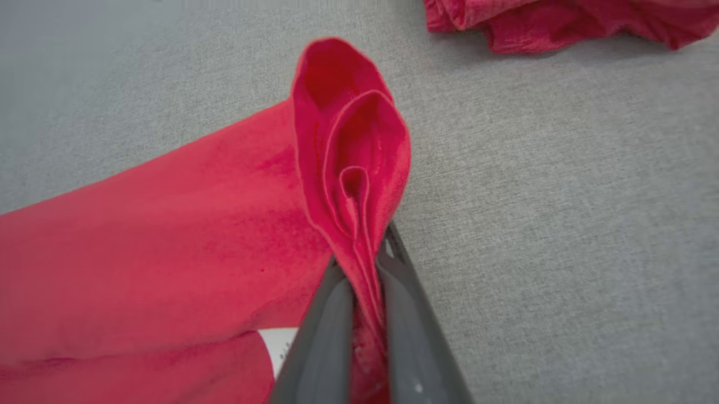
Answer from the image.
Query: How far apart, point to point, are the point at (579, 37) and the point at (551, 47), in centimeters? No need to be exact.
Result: I'd say 2 centimeters.
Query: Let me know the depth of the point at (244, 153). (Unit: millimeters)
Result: The depth is 143 millimeters.
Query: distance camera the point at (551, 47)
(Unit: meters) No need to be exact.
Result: It's roughly 0.15 meters from the lens.
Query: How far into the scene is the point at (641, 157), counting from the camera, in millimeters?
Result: Its depth is about 125 millimeters.
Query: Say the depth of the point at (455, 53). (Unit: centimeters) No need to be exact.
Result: Close to 17 centimeters.
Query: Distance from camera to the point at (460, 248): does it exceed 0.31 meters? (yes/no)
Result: No
